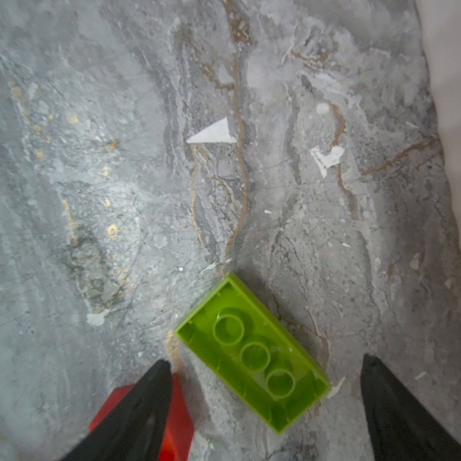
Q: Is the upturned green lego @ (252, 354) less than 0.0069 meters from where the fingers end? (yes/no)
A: No.
